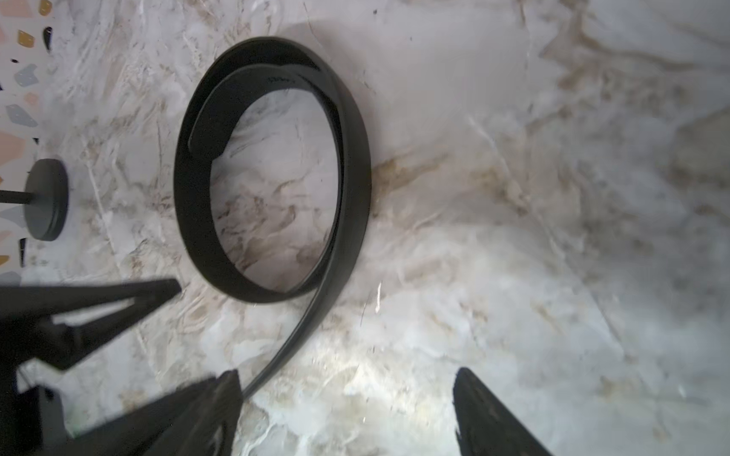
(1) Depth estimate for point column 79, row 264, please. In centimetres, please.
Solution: That's 36.5 centimetres.
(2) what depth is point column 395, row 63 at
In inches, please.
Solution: Roughly 7.4 inches from the viewpoint.
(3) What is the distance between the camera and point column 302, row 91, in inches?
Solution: 8.6 inches, roughly.
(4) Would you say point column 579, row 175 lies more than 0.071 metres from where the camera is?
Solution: yes
